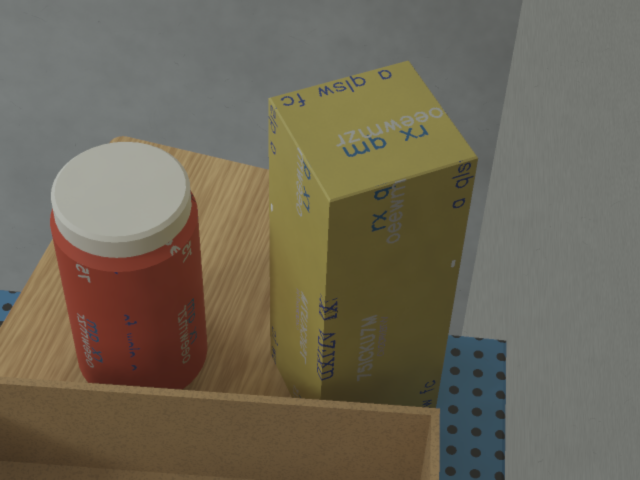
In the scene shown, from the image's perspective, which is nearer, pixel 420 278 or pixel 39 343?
pixel 420 278

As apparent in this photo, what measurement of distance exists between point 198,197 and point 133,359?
6.55 inches

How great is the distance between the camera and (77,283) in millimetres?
613

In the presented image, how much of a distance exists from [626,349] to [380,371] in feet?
4.324

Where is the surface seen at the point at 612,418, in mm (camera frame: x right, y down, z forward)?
(419, 256, 1796)

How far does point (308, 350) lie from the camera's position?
62.6 centimetres

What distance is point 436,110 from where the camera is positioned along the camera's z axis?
0.559 meters

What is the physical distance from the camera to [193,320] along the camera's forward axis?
655mm

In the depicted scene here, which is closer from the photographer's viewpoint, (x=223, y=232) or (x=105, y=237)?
(x=105, y=237)

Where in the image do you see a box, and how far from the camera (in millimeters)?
(365, 237), 549 millimeters

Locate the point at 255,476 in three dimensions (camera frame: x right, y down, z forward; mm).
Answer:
(-33, 123, 650)

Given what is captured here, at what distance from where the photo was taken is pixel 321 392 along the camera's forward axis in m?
0.627

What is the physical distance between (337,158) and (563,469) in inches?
50.98

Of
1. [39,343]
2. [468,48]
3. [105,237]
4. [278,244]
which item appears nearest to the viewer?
[105,237]

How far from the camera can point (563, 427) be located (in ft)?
5.854

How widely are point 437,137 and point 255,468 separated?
0.207m

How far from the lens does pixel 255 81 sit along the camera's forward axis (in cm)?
102.7

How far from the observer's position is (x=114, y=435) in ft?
2.066
